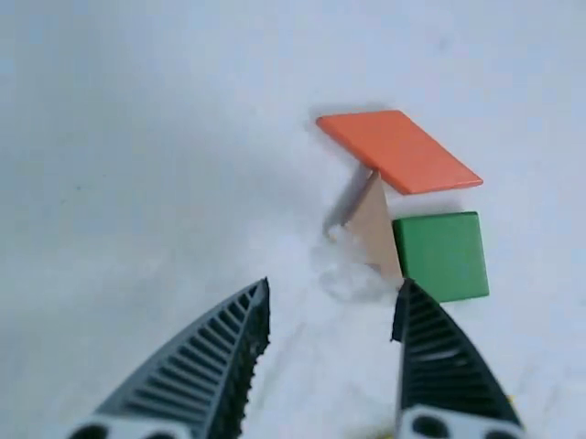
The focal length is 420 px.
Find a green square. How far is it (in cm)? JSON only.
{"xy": [438, 246], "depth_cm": 17.9}
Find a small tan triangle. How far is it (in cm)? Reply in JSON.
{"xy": [367, 223], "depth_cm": 17.7}
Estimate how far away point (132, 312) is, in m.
0.158
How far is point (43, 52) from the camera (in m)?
0.160
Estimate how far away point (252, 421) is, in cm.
16.7
